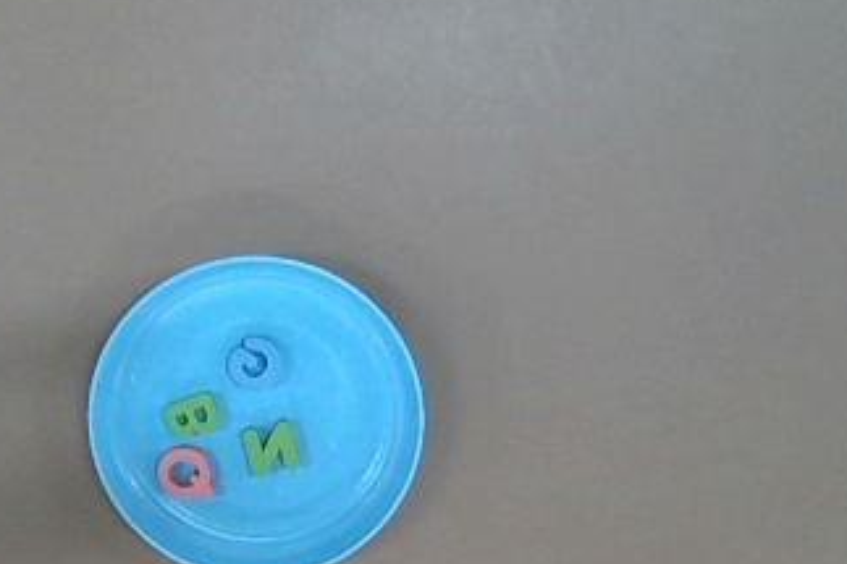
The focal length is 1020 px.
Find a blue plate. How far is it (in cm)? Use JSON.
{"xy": [255, 392], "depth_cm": 61.5}
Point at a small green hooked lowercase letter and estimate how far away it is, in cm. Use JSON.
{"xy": [279, 449], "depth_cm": 61.6}
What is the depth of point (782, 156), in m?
0.594
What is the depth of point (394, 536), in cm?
63.6
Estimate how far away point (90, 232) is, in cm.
60.2
